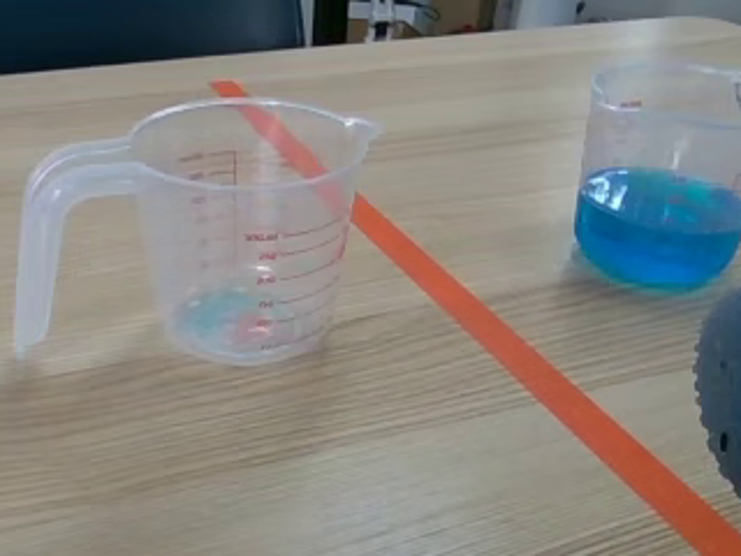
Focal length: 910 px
Would a 0.1 m slot accommodate the blue solution located at [658, 228] widthwise?
Yes
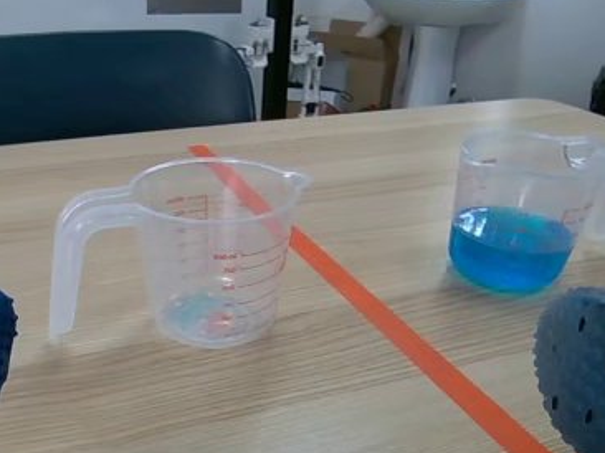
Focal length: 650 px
Would a 0.12 m slot accommodate the liquid located at [503, 247] widthwise?
Yes
